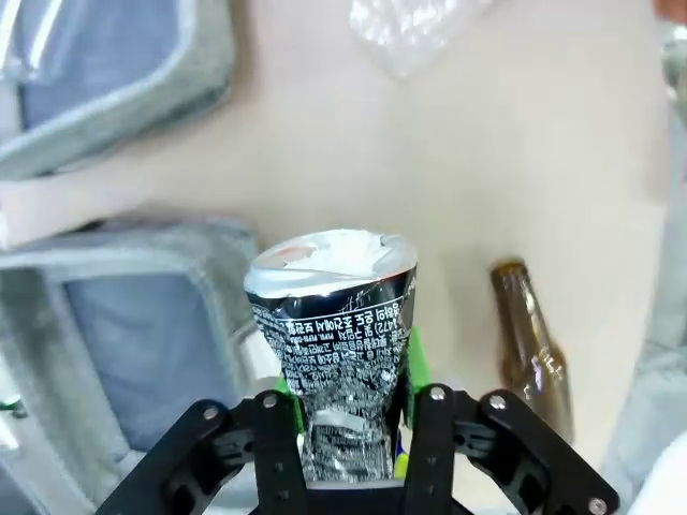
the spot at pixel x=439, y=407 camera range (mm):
100
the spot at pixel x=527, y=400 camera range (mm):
260
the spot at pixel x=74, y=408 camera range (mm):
301
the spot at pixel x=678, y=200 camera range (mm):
239
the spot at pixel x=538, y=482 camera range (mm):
78
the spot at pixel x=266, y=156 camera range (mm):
250
